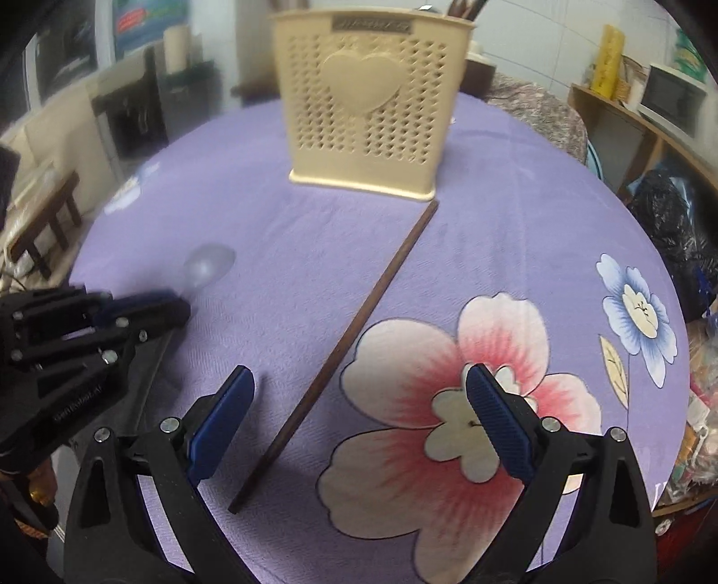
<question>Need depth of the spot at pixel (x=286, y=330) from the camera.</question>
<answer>Maybe 14.3 cm.</answer>
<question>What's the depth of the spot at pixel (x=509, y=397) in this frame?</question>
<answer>Around 8.4 cm.</answer>
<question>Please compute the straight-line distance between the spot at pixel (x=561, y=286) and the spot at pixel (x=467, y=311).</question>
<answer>The distance is about 9.4 cm.</answer>
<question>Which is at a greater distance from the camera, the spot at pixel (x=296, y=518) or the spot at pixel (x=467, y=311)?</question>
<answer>That's the spot at pixel (x=467, y=311).</answer>
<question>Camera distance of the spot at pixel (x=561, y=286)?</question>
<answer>Maybe 17.2 cm.</answer>
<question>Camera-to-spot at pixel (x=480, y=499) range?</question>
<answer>That's 9.1 cm.</answer>
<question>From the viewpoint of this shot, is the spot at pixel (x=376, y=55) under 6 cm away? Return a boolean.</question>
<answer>false</answer>
